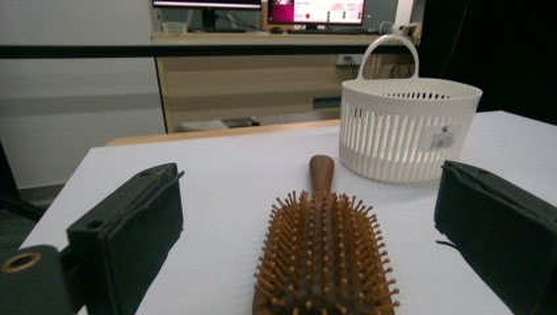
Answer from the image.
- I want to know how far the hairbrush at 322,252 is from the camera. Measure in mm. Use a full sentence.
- Along the camera's viewing axis, the hairbrush at 322,252 is 176 millimetres out.
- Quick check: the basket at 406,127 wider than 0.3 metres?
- no
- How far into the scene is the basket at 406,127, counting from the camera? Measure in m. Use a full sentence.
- The camera sees the basket at 406,127 at a depth of 0.293 metres.
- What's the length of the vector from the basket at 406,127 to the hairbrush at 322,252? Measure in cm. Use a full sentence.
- The segment joining the basket at 406,127 and the hairbrush at 322,252 has a length of 18.0 centimetres.
